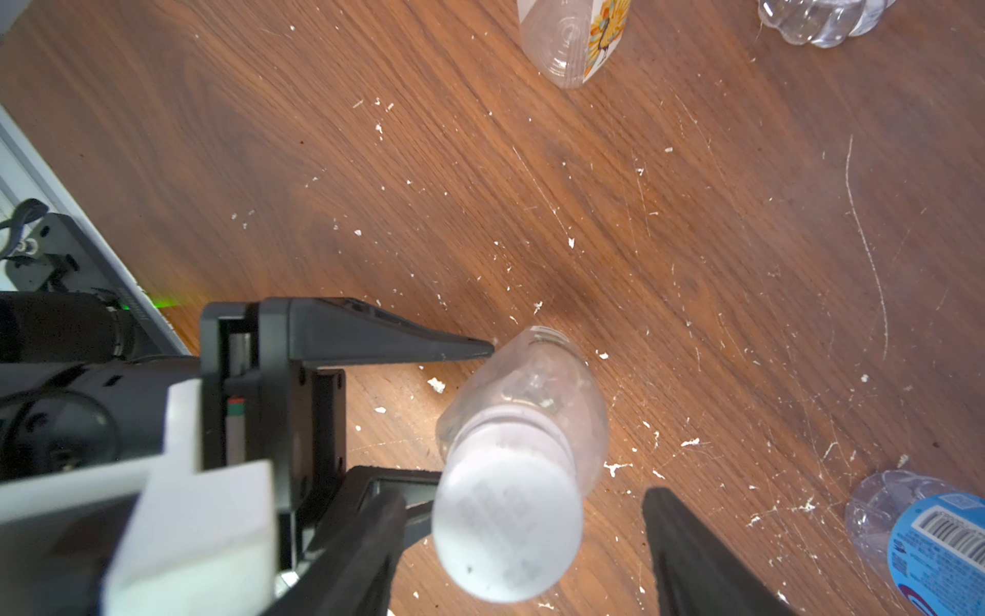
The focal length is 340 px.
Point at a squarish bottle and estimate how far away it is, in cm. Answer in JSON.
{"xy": [569, 31], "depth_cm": 20.6}
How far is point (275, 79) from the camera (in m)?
0.266
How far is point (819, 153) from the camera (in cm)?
24.2
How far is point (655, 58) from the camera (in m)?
0.248
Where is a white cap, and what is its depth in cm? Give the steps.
Pixel: (511, 563)
Edge pixels: (432, 512), (582, 512)
Span in the image = 582 - 432 = 150 px
Real span: about 3.8 cm
Distance from the camera = focal length * real span / span in the image = 340 * 3.8 / 150 = 8.6 cm
